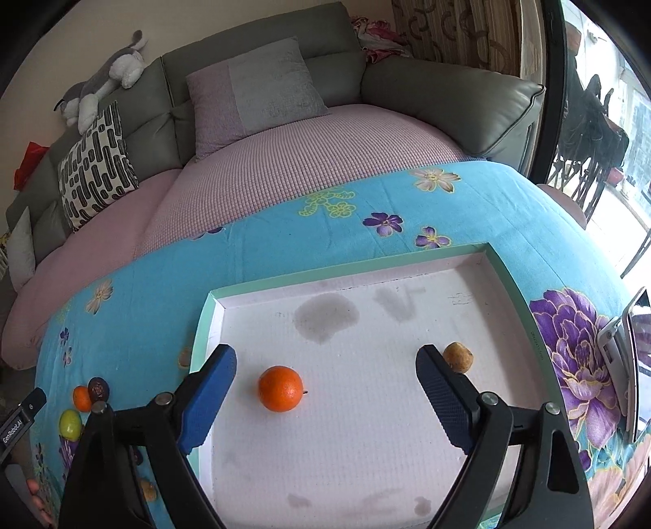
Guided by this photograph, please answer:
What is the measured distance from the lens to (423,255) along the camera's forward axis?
220 mm

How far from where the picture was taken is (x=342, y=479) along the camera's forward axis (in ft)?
0.457

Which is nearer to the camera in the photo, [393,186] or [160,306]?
[160,306]

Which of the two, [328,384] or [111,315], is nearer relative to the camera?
[328,384]

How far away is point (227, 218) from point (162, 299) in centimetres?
17.6

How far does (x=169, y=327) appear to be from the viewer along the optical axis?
0.255m

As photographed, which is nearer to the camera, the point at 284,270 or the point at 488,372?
the point at 488,372

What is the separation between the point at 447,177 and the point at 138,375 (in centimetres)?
51.1

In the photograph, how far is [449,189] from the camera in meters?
0.315

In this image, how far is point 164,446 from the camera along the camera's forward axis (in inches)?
1.86

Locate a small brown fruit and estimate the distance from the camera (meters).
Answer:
(458, 356), 0.161 meters

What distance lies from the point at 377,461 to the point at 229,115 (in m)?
0.780

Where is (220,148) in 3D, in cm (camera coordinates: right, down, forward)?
(-29.5, -37.3, 59.6)

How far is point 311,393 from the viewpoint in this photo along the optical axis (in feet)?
0.611

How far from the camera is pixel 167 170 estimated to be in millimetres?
741

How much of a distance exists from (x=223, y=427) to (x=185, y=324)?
13.3cm

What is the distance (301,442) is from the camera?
162 mm

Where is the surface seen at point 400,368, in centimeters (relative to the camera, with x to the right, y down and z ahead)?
(6.1, 7.2, 18.6)

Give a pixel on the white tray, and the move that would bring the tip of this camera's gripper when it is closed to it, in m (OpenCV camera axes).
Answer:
(407,468), offset (0.059, 0.100, 0.006)
